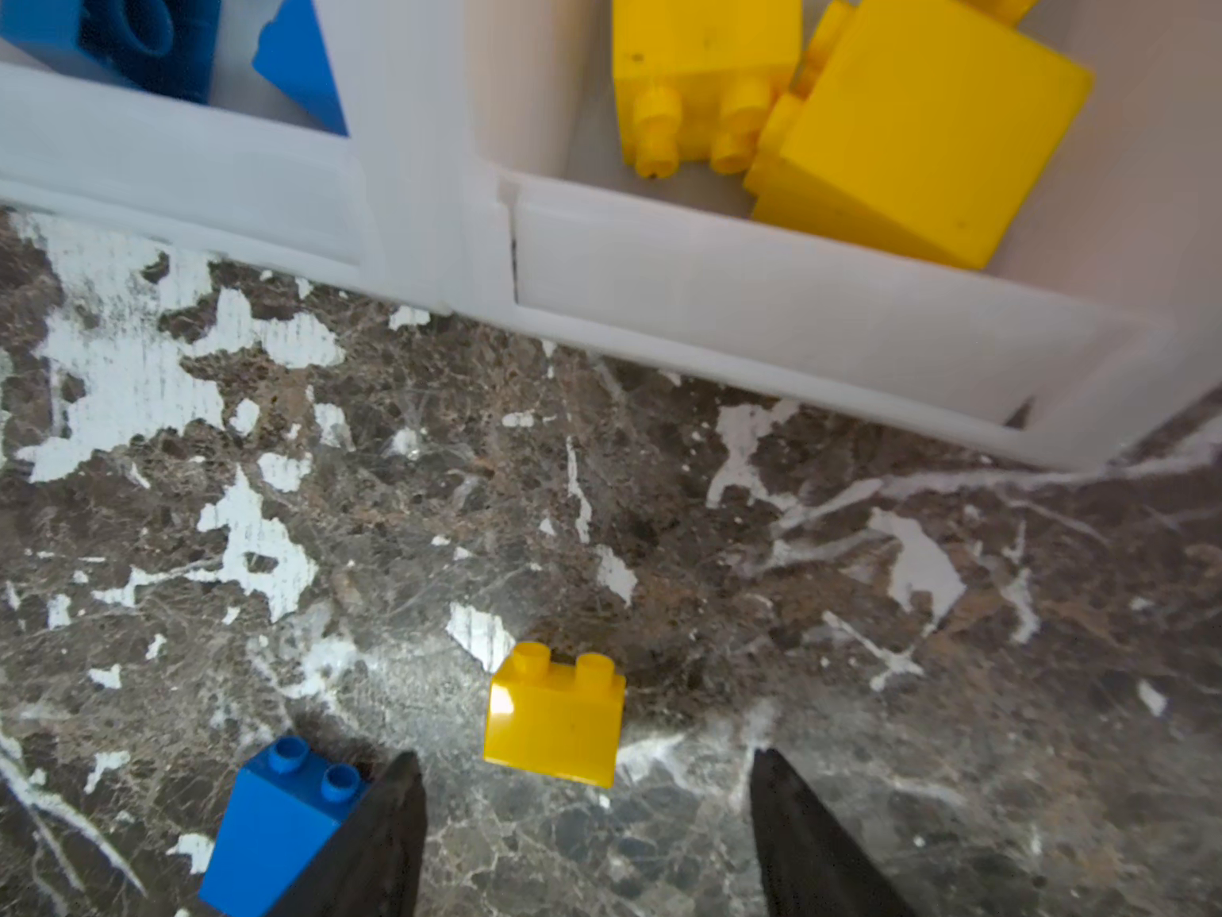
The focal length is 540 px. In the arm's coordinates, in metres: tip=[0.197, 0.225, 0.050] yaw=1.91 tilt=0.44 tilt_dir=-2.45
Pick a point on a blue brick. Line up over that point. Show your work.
Blue brick: pixel (290, 61)
Going straight down, the gripper lands at: (599, 705)
Offset right in the picture ≈ -0.067 m
Offset up in the picture ≈ 0.135 m
Picture right, in the arm's axes = (cos(yaw), sin(yaw)) = (cos(1.91), sin(1.91)) = (-0.333, 0.943)
Picture up, in the arm's axes = (-sin(yaw), cos(yaw)) = (-0.943, -0.333)
Move = offset right × picture right + offset up × picture up = -0.067 × (-0.333, 0.943) + 0.135 × (-0.943, -0.333) = (-0.105, -0.108) m
Goal = tip + move = (0.197, 0.225) + (-0.105, -0.108) = (0.092, 0.117) m
Distance to move = √((-0.105)² + (-0.108)²) = 0.151 m
Already lined up (within 0.02 m)? 0.151 ≥ 0.02, so no
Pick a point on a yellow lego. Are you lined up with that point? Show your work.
Yellow lego: pixel (554, 706)
Going straight down, the gripper lands at: (599, 705)
Offset right in the picture ≈ -0.010 m
Offset up in the picture ≈ -0.001 m
Picture right, in the arm's axes = (cos(yaw), sin(yaw)) = (cos(1.91), sin(1.91)) = (-0.333, 0.943)
Picture up, in the arm's axes = (-sin(yaw), cos(yaw)) = (-0.943, -0.333)
Move = offset right × picture right + offset up × picture up = -0.010 × (-0.333, 0.943) + (-0.001) × (-0.943, -0.333) = (0.004, -0.009) m
Goal = tip + move = (0.197, 0.225) + (0.004, -0.009) = (0.201, 0.216) m
Distance to move = √(0.004² + (-0.009)²) = 0.010 m
Lined up (within 0.02 m)? 0.010 < 0.02, so yes
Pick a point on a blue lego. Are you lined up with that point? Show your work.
Blue lego: pixel (295, 795)
Going straight down, the gripper lands at: (599, 705)
Offset right in the picture ≈ -0.077 m
Offset up in the picture ≈ -0.027 m
Picture right, in the arm's axes = (cos(yaw), sin(yaw)) = (cos(1.91), sin(1.91)) = (-0.333, 0.943)
Picture up, in the arm's axes = (-sin(yaw), cos(yaw)) = (-0.943, -0.333)
Move = offset right × picture right + offset up × picture up = -0.077 × (-0.333, 0.943) + (-0.027) × (-0.943, -0.333) = (0.051, -0.064) m
Goal = tip + move = (0.197, 0.225) + (0.051, -0.064) = (0.248, 0.161) m
Distance to move = √(0.051² + (-0.064)²) = 0.082 m
Lined up (within 0.02 m)? 0.082 ≥ 0.02, so no
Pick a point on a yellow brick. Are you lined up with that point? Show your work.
Yellow brick: pixel (898, 163)
Going straight down, the gripper lands at: (599, 705)
Offset right in the picture ≈ 0.053 m
Offset up in the picture ≈ 0.099 m
Picture right, in the arm's axes = (cos(yaw), sin(yaw)) = (cos(1.91), sin(1.91)) = (-0.333, 0.943)
Picture up, in the arm's axes = (-sin(yaw), cos(yaw)) = (-0.943, -0.333)
Move = offset right × picture right + offset up × picture up = 0.053 × (-0.333, 0.943) + 0.099 × (-0.943, -0.333) = (-0.111, 0.017) m
Goal = tip + move = (0.197, 0.225) + (-0.111, 0.017) = (0.086, 0.242) m
Distance to move = √((-0.111)² + 0.017²) = 0.112 m
Lined up (within 0.02 m)? 0.112 ≥ 0.02, so no
